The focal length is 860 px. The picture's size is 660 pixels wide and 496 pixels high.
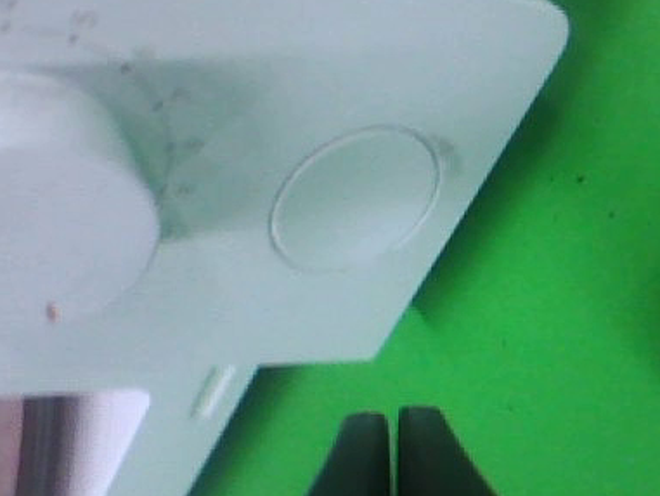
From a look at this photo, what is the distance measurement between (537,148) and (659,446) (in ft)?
0.213

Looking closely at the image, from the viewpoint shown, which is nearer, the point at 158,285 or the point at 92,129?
the point at 92,129

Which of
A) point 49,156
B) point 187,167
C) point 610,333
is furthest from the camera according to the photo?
point 610,333

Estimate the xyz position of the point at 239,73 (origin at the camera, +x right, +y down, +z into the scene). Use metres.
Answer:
(-0.013, -0.025, 0.127)

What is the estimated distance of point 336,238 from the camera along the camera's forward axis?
0.160 m

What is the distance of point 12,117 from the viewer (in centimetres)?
10.7

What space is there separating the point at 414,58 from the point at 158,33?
42 mm

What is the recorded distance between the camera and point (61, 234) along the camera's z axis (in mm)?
116

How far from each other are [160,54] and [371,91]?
0.035 m

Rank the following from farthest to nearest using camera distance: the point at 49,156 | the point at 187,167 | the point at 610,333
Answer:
1. the point at 610,333
2. the point at 187,167
3. the point at 49,156

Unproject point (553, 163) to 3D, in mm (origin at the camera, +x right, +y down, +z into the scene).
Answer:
(47, -18, 178)

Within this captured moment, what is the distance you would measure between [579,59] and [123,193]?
0.337ft

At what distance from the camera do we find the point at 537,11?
146 mm

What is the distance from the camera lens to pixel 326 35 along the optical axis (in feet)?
0.421

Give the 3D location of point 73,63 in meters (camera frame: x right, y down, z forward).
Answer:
(-0.034, -0.024, 0.116)

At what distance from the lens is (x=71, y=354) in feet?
0.513

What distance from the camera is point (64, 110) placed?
0.112 metres

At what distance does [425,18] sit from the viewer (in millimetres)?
134

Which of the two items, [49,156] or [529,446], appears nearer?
[49,156]

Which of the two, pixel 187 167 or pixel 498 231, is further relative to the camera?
pixel 498 231

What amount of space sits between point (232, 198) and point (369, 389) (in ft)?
0.314

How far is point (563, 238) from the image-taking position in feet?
0.575
